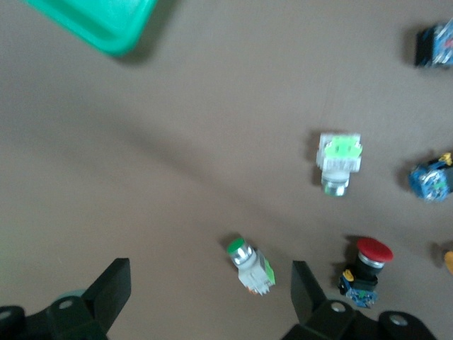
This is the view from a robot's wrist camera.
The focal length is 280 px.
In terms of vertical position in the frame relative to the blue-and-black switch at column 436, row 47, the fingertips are further down.
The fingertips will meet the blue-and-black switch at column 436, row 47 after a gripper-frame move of 19.2 cm to the right, 16.5 cm up and 8.9 cm forward.
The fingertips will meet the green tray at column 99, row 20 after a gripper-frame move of 11.8 cm to the left, 20.3 cm up and 12.3 cm forward.
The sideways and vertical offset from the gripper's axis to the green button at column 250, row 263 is 3.5 cm to the right and 5.3 cm down.
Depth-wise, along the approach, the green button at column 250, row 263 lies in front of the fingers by 14.1 cm.
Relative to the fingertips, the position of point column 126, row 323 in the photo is lower.
